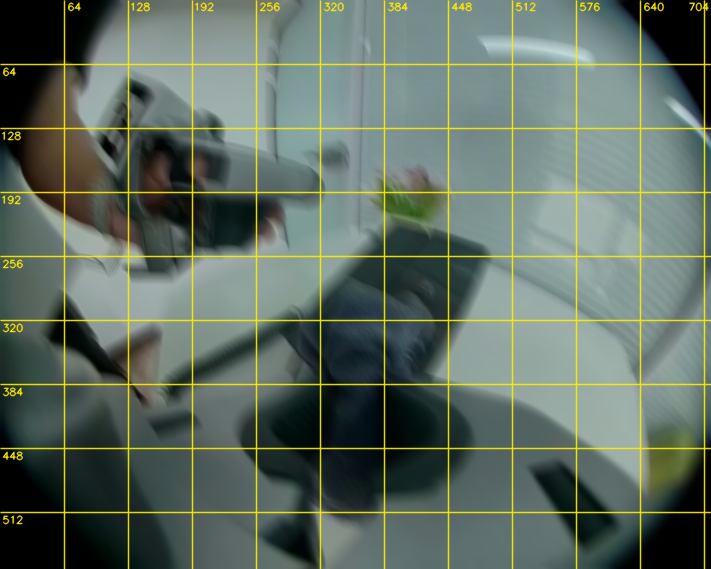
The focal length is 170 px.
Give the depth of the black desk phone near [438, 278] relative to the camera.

14.4 cm

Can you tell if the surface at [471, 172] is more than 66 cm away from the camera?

nope

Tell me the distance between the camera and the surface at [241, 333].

17.1 cm

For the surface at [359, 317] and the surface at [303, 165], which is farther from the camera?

the surface at [303, 165]

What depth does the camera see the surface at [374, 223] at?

59.5 cm

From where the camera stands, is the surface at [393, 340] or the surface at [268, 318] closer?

the surface at [393, 340]

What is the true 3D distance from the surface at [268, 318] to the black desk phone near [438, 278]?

20.0 cm

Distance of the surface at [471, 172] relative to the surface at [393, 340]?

45.2 cm

